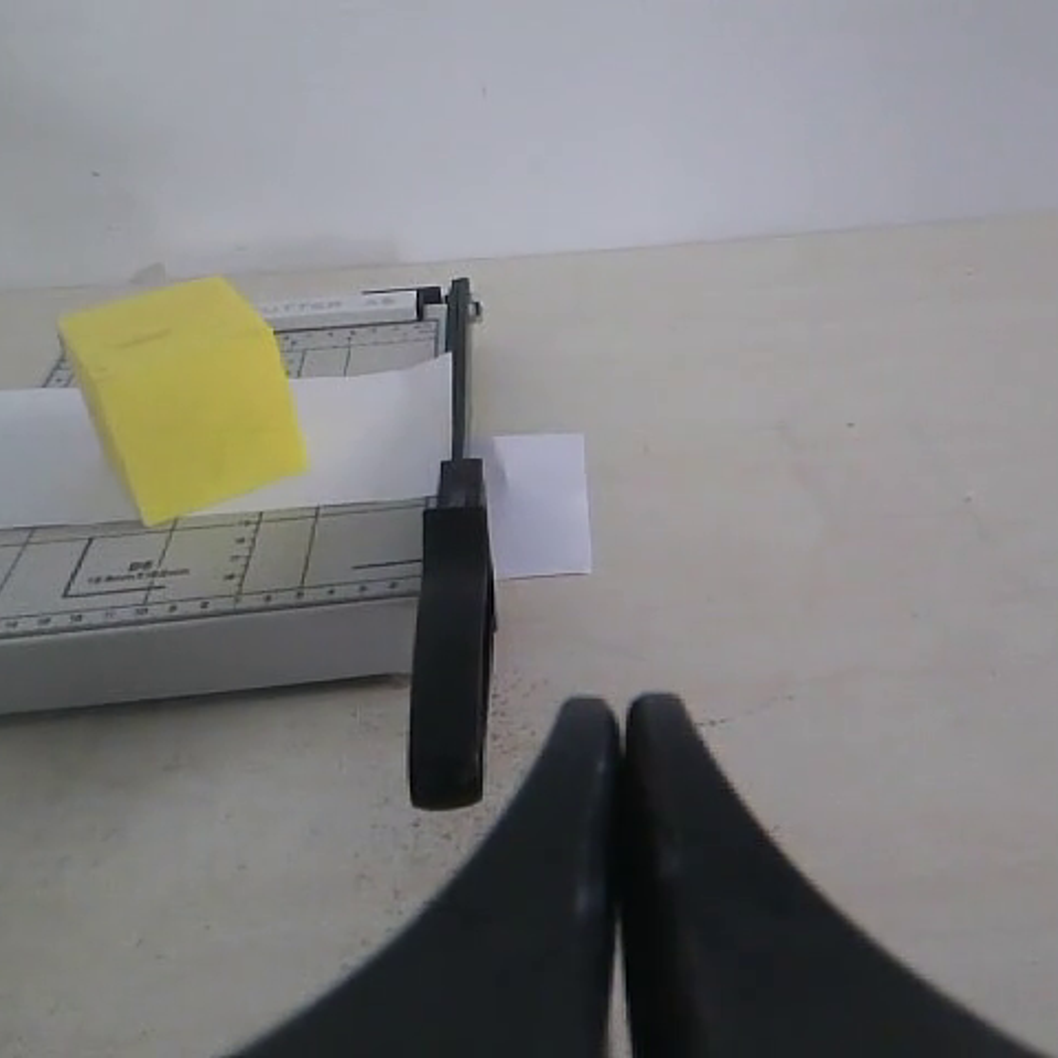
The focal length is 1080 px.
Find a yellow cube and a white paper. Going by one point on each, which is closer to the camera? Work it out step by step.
Yellow cube: at (179, 369), depth: about 37.6 cm
White paper: at (536, 479), depth: about 47.4 cm
Compare the depths: 37.6 < 47.4
Closer: yellow cube
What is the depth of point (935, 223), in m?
0.683
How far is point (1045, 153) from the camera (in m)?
0.657
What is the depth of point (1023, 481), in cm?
45.8
